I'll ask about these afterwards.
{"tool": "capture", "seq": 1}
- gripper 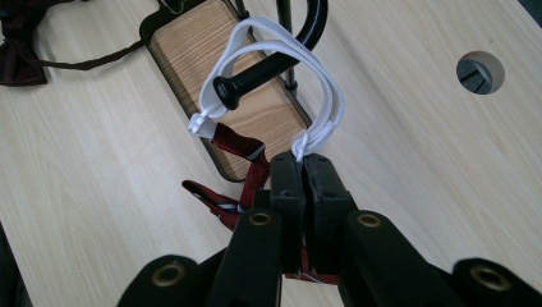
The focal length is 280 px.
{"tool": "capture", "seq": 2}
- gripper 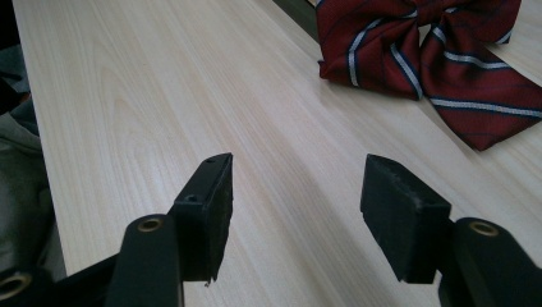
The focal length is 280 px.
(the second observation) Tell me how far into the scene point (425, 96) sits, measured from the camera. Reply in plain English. It's roughly 7.3 inches from the lens.
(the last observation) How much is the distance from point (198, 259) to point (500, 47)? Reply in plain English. I'd say 9.3 inches.
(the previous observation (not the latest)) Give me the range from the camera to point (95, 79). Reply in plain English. Around 12.2 inches.
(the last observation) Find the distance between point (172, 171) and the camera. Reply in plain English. Somewhere near 7.6 inches.
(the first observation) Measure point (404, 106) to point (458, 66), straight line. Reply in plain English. Roughly 3.1 inches.
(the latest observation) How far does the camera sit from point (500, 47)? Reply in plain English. It's 7.5 inches away.
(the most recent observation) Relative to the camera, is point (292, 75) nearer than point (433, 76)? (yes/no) no
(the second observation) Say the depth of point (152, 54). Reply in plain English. 9.6 inches.
